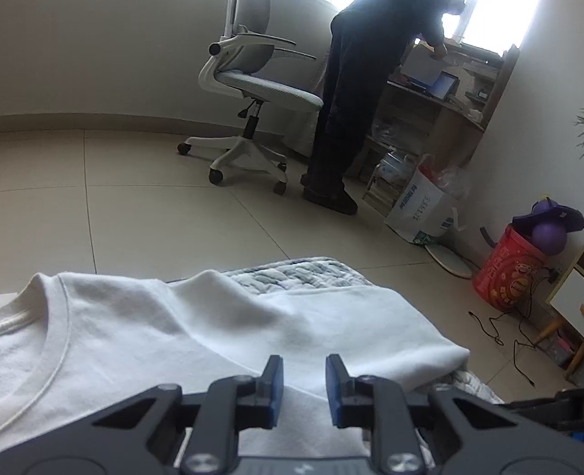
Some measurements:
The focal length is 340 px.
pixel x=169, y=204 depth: 116 cm.
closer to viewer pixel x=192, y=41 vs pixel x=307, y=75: Pixel x=192, y=41.
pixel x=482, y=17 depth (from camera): 166 cm.
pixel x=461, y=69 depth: 177 cm.
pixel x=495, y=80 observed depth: 153 cm.
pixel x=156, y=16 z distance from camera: 142 cm.
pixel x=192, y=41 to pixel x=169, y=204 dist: 108 cm.
